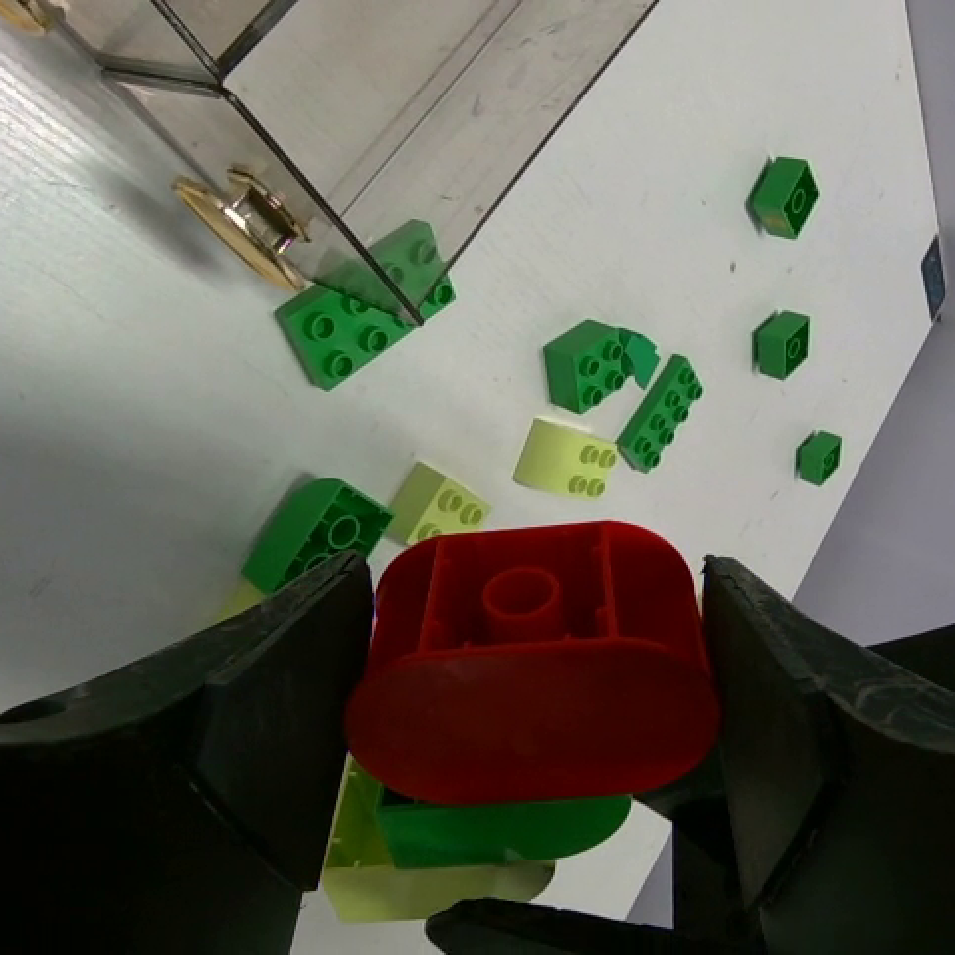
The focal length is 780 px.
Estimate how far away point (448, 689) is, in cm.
12.2
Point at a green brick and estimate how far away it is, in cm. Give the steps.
Location: (661, 412)
Edge pixels: (628, 464), (690, 367)
Size in pixels = √((690 - 628)² + (464 - 367)²) = 115 px
True size ≈ 6.5 cm
Depth = focal length × true size / size in pixels = 780 × 6.5 / 115 = 44.1 cm
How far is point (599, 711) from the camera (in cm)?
12.5
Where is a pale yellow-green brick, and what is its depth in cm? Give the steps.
Location: (568, 462)
Edge pixels: (556, 493), (577, 431)
Size in pixels = √((577 - 556)² + (493 - 431)²) = 65 px
True size ≈ 3.2 cm
Depth = focal length × true size / size in pixels = 780 × 3.2 / 65 = 38.4 cm
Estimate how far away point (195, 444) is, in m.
0.25
